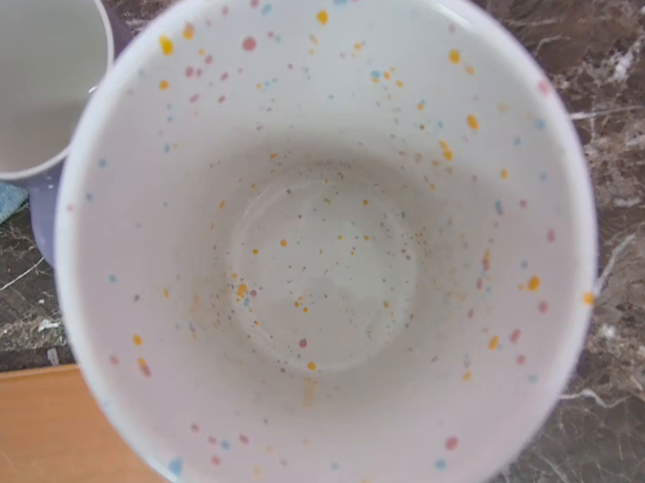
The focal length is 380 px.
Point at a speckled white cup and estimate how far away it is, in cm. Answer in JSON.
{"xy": [326, 214], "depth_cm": 13.7}
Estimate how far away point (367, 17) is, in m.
0.073
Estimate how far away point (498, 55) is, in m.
0.067
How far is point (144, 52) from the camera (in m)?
0.065
